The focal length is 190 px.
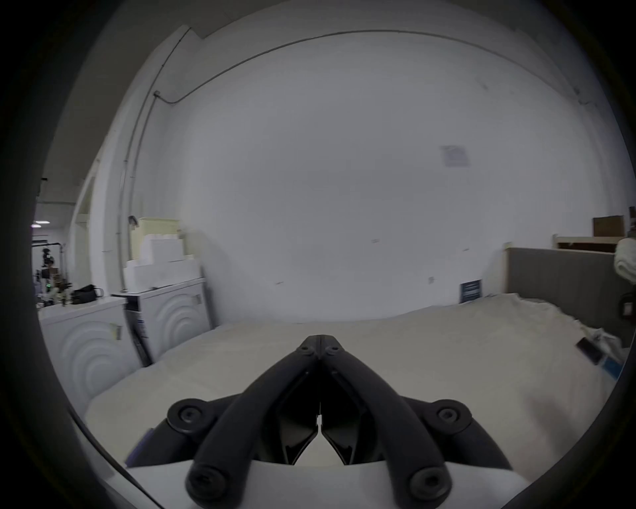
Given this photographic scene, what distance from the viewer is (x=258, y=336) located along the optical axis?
0.96m

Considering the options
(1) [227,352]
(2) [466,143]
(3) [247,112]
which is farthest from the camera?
(3) [247,112]

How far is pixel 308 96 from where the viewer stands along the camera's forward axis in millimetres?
1105

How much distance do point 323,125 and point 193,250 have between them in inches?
56.37

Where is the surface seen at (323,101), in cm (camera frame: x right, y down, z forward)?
(3.4, -113.2, 108.6)

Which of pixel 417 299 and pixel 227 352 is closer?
pixel 227 352

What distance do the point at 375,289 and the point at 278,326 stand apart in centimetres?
64.1

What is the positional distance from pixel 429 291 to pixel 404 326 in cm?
34.1

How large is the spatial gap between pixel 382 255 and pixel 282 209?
0.70m

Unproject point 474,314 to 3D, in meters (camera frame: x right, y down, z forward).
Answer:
(0.828, 0.318, 0.739)

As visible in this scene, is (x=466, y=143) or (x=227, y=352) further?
(x=466, y=143)

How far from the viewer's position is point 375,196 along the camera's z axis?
3.524 ft

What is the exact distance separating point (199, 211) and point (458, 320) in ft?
6.41

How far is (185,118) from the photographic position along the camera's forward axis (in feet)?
4.58

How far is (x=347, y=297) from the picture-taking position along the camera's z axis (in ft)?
3.74

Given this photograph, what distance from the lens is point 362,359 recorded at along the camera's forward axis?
64.4 centimetres

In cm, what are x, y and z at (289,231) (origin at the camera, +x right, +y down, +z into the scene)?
(-18.7, -15.1, 119.8)

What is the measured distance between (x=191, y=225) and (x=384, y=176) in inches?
61.96

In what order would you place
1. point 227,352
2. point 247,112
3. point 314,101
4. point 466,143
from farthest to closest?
point 247,112 > point 314,101 > point 466,143 > point 227,352

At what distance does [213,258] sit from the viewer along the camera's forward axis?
52.99 inches

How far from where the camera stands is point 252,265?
49.96 inches

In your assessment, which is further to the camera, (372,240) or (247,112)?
(247,112)

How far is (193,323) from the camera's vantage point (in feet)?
3.47
